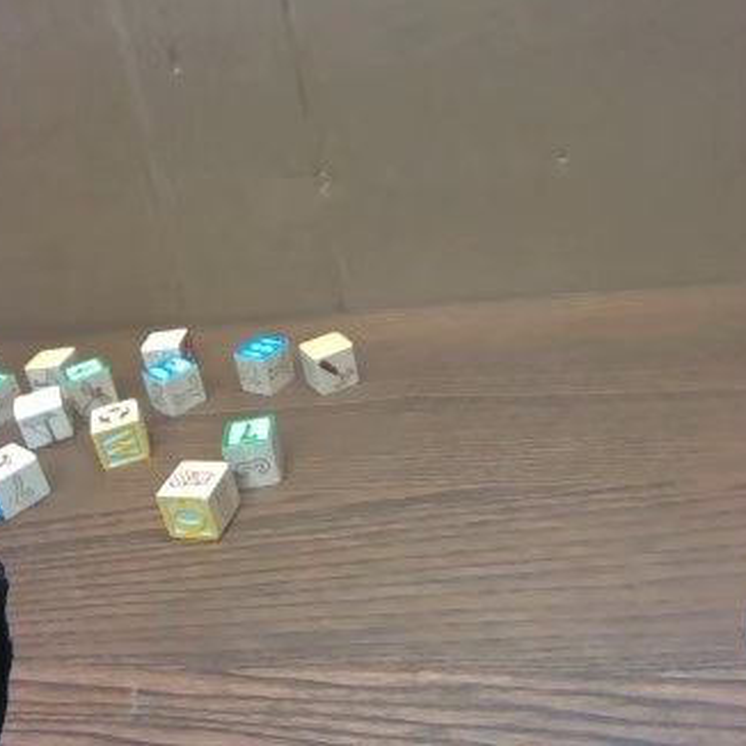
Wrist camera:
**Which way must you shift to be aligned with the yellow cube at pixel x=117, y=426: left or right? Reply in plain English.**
In this image, the yellow cube at pixel x=117, y=426 sits on the gripper's left.

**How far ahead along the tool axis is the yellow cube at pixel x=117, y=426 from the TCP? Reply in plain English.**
For the fingertips to be even with the yellow cube at pixel x=117, y=426, the arm must advance 13.0 inches.

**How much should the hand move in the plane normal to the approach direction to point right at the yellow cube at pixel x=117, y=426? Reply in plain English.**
The sideways and vertical offset from the gripper's axis to the yellow cube at pixel x=117, y=426 is 7.1 inches to the left and 7.1 inches down.

